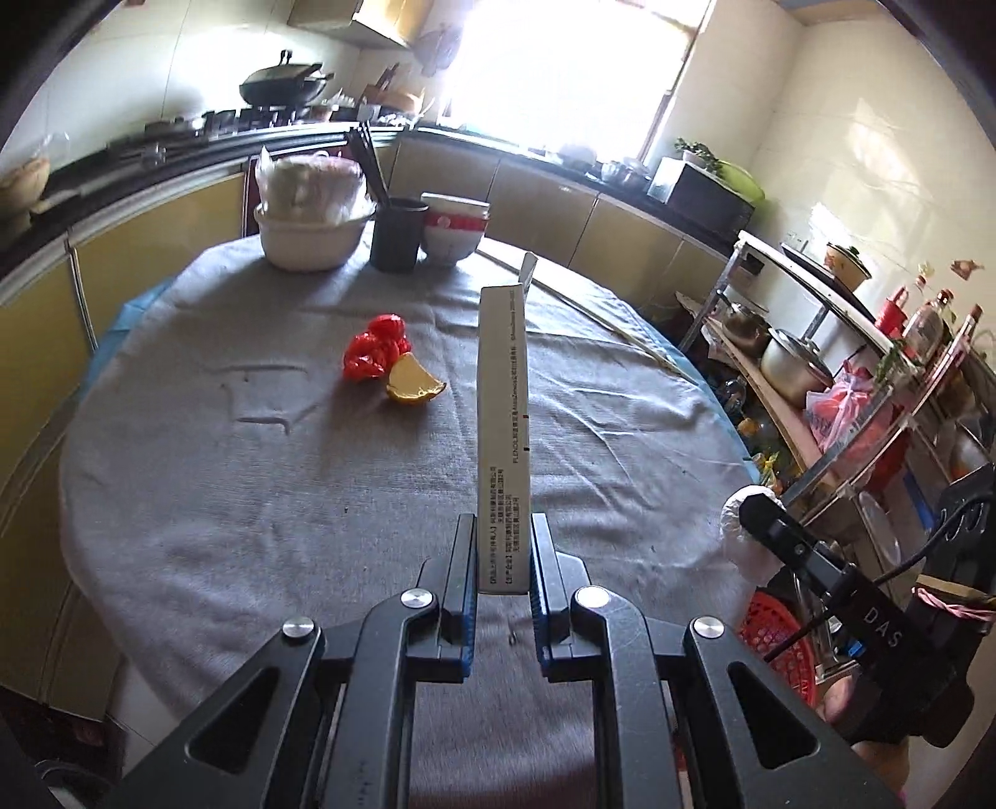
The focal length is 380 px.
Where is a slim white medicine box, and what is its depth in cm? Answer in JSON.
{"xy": [503, 424], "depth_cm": 11.4}
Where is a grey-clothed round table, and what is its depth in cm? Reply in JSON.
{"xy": [187, 498], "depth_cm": 20.7}
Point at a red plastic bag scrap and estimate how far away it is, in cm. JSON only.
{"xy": [372, 349], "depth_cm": 32.9}
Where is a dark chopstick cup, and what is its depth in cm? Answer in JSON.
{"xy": [397, 240], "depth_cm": 49.9}
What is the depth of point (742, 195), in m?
1.31
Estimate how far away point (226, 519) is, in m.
0.21
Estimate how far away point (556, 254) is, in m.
1.50
